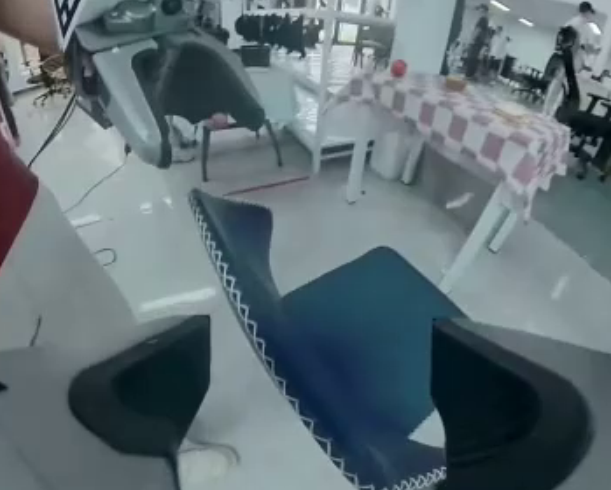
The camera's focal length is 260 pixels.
proximity winner point (x=200, y=289) vs point (x=273, y=191): point (x=200, y=289)
depth reading for point (x=212, y=275) (centimetres): 115.9
point (x=519, y=27)/point (x=358, y=104) closer to camera: point (x=358, y=104)
d(point (x=273, y=191), point (x=212, y=275)) (centimetres): 67.7
point (x=335, y=160) depth from viewpoint (centimetres): 186.8
point (x=419, y=21) depth estimate (centimetres): 102.0
